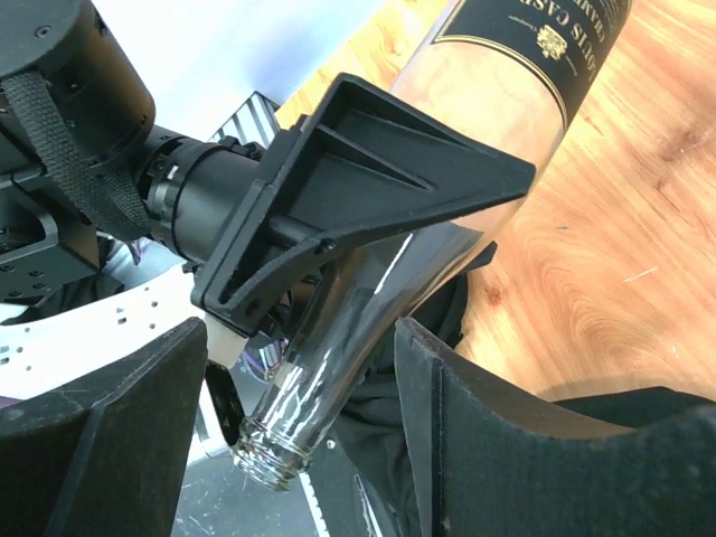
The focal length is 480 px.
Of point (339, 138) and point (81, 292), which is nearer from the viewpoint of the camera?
point (339, 138)

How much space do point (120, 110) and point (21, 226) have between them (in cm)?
8.5

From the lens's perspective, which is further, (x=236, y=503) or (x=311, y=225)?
(x=236, y=503)

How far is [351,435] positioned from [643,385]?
22.0cm

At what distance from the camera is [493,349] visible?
0.402 metres

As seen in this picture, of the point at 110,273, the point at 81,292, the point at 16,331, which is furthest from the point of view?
the point at 110,273

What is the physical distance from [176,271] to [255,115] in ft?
1.004

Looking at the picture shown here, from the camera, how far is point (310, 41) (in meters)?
0.593

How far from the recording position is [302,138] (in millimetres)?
169

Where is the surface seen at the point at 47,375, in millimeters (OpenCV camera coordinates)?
(-247, 85, 362)

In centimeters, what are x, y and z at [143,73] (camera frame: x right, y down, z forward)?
(-25.2, -23.0, 54.3)

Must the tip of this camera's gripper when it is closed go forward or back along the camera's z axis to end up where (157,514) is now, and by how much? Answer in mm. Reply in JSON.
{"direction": "back", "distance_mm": 49}

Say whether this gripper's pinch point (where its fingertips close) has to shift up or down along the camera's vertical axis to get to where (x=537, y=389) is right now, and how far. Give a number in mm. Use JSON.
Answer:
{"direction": "down", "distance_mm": 74}

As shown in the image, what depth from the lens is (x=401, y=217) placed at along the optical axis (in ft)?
0.559

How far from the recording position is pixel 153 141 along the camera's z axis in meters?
0.215

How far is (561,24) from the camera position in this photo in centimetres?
20.7

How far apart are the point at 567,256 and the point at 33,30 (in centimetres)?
36.4

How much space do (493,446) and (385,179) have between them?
0.126m

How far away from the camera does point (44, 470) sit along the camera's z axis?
5.7 cm

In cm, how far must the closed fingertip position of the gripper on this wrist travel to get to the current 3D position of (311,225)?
4.2

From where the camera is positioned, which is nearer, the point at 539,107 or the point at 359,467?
the point at 539,107

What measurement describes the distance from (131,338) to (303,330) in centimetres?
23.8

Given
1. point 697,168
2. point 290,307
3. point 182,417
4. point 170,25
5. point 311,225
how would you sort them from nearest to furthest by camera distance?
point 182,417 < point 311,225 < point 290,307 < point 697,168 < point 170,25

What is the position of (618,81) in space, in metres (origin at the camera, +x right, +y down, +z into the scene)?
(0.201, -0.146, 0.388)

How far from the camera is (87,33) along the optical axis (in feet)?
0.525

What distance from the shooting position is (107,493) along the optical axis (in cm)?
7.5

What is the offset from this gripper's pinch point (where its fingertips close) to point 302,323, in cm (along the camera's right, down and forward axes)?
(-0.5, 0.4, 5.0)
